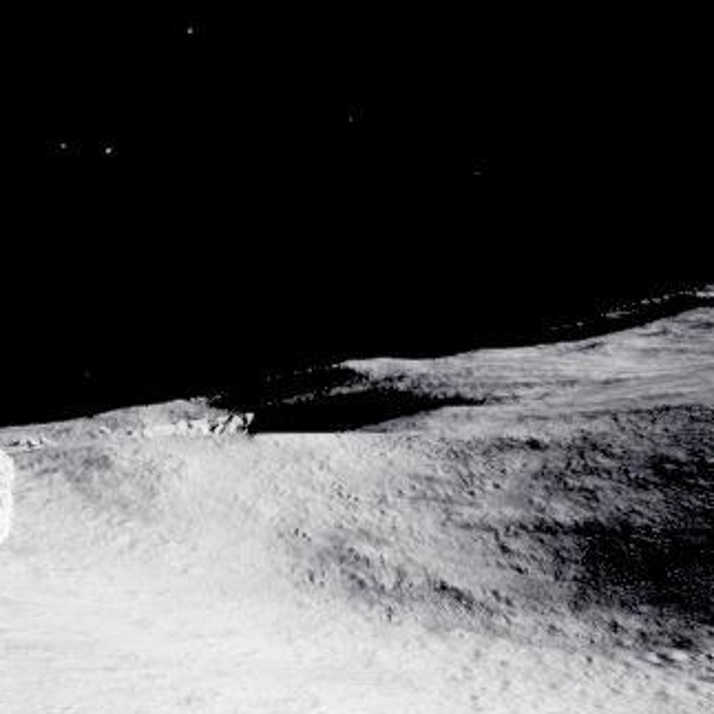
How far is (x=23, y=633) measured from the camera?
23361mm

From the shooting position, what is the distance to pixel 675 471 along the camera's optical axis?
64.3 meters

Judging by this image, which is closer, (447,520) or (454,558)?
(454,558)

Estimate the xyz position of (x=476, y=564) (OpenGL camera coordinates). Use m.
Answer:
(9.32, -16.15, -52.99)

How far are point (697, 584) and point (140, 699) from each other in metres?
37.1

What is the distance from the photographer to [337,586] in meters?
50.1

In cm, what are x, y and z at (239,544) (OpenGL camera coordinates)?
(-888, -1504, -5611)

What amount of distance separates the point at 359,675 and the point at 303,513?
115 ft

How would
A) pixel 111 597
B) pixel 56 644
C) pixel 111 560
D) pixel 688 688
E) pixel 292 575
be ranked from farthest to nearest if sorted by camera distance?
pixel 292 575, pixel 111 560, pixel 111 597, pixel 688 688, pixel 56 644

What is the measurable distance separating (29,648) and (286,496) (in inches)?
1865

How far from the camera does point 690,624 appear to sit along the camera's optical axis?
1500 inches

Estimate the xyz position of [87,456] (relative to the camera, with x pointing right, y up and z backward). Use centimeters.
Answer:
(-2653, -1038, -7323)

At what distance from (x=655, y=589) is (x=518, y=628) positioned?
9808mm

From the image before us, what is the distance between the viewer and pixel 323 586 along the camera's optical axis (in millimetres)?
50000

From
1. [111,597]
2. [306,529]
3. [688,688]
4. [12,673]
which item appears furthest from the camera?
[306,529]

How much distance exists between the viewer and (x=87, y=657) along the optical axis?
2144 centimetres

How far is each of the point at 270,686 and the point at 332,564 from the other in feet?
102

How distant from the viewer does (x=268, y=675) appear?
25.0 metres

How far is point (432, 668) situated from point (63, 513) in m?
35.0

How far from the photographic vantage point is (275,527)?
199 ft

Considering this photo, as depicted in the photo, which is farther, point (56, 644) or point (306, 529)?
point (306, 529)

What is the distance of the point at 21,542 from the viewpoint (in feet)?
158
